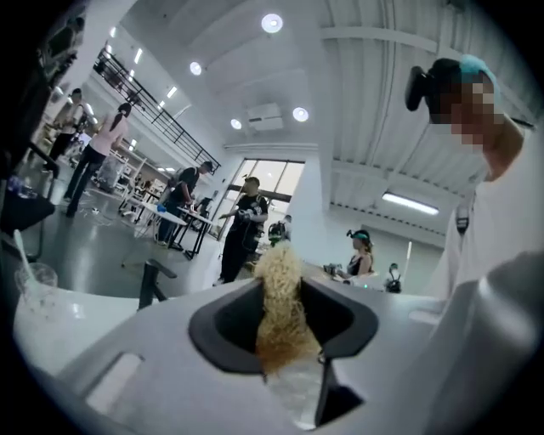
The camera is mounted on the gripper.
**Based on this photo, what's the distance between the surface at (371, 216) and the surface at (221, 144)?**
The surface at (371, 216) and the surface at (221, 144) are 788 cm apart.

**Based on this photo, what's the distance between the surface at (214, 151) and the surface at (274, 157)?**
The surface at (214, 151) and the surface at (274, 157) are 334 cm apart.

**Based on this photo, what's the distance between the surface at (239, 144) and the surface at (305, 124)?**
The surface at (239, 144) and the surface at (305, 124) are 348 cm apart.

